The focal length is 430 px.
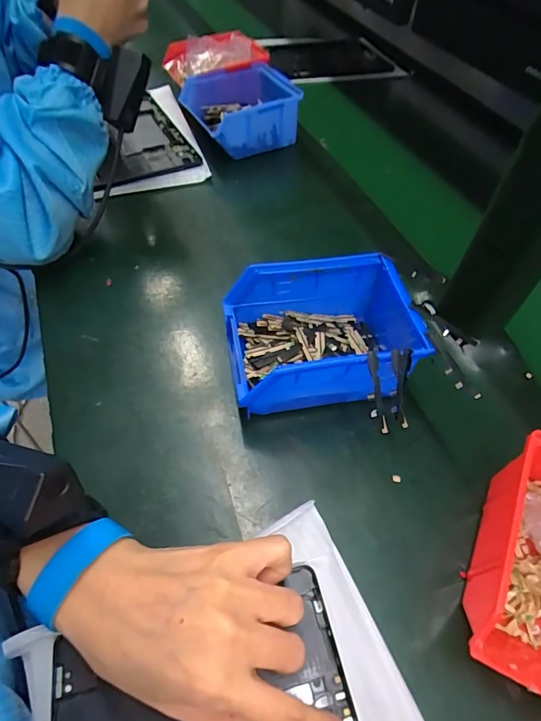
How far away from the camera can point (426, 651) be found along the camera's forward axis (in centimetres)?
25.2

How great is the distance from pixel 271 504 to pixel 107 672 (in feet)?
0.43

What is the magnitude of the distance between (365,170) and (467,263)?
815 mm

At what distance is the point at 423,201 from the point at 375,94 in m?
0.49

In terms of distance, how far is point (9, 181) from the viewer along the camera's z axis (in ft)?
1.17

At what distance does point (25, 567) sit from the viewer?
0.726 feet

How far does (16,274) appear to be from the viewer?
53.6 cm

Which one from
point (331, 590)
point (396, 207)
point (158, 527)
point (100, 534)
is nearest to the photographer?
point (100, 534)

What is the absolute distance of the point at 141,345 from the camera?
378 mm

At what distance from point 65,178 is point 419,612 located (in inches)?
17.52

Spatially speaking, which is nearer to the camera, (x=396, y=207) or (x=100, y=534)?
(x=100, y=534)

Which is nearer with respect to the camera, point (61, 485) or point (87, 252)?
point (61, 485)

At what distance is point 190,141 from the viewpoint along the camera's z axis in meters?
0.59

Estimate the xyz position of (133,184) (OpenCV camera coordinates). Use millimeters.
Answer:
(-166, -213, 517)

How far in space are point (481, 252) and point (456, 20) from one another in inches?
32.06

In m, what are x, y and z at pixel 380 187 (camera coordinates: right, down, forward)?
(0.293, -0.462, 1.139)

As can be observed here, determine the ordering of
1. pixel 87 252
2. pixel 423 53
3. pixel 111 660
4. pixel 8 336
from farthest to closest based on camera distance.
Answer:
pixel 423 53
pixel 8 336
pixel 87 252
pixel 111 660

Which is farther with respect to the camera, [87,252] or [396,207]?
[396,207]

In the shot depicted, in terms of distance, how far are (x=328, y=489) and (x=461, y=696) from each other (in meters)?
0.14

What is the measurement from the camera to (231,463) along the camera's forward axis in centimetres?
31.5

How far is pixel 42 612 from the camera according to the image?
213mm

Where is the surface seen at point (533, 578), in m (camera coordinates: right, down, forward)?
(0.164, 0.136, 0.267)

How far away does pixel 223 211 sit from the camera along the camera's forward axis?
0.51 metres
